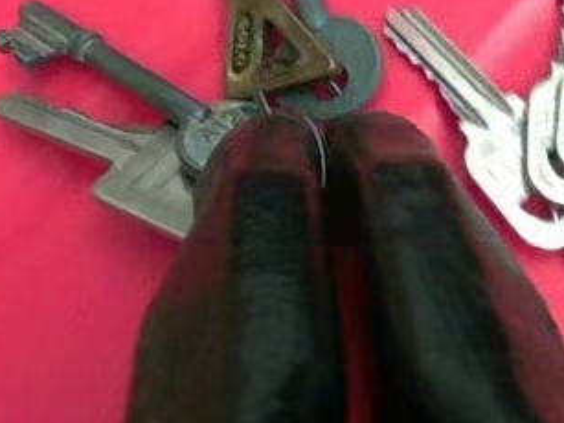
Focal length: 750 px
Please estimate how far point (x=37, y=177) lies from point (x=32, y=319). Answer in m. 0.023
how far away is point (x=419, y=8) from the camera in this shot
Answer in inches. 4.6
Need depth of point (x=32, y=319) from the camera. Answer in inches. 4.4
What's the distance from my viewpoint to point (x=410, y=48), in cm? 11.6
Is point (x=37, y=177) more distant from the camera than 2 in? Yes.
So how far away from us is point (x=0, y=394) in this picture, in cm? 10.9
